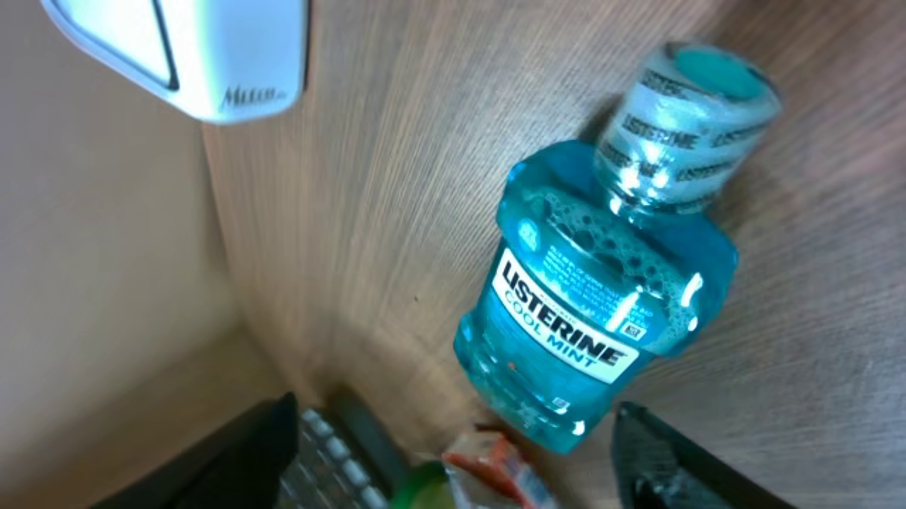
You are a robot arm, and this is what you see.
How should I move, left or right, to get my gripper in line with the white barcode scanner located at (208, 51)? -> left
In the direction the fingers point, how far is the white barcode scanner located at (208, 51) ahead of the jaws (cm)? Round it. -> 16
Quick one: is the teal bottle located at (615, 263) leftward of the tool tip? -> no
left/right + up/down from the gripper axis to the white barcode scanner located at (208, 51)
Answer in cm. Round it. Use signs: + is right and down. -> (-12, -7)
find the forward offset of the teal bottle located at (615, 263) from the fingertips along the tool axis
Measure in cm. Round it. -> 4
